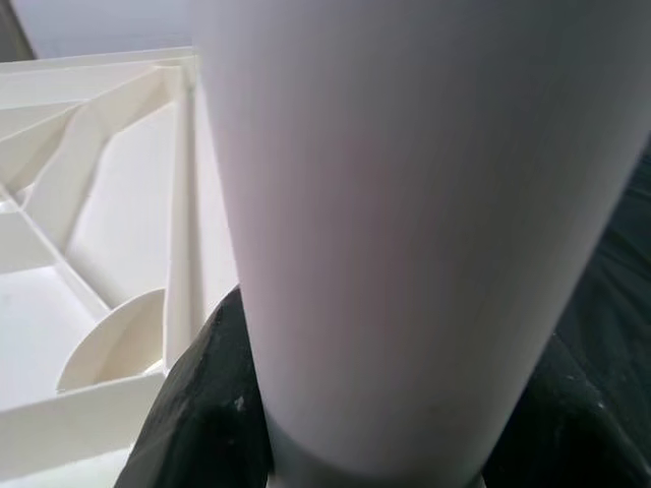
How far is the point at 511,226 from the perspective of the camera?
0.05 metres

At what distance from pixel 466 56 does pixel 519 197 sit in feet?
0.06

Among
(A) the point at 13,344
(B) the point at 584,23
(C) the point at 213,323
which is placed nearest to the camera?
(B) the point at 584,23

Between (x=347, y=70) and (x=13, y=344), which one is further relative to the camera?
(x=13, y=344)

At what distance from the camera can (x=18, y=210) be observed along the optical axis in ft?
0.72

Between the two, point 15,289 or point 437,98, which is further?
point 15,289

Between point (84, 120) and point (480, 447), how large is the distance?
1.165ft

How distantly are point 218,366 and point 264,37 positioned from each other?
0.144 feet

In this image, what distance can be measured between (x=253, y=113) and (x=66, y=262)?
18.5 centimetres

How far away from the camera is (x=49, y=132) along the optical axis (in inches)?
11.75

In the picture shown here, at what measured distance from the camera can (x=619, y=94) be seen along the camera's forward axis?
42 millimetres

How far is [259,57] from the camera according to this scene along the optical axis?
0.04 meters

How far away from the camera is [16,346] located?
158 mm

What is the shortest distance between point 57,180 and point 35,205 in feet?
0.11

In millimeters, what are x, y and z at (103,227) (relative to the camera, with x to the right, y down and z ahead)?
(-120, -5, 219)

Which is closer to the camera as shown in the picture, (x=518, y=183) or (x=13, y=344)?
(x=518, y=183)

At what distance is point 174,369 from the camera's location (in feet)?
0.20

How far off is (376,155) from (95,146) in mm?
311

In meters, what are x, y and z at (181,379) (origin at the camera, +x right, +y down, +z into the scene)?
(-0.021, 0.021, 0.059)

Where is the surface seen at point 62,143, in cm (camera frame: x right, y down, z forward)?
(-18.8, -6.6, 29.1)

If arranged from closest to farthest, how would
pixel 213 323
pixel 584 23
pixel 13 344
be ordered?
pixel 584 23, pixel 213 323, pixel 13 344

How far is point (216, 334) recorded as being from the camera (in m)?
0.06

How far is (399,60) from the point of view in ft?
0.13
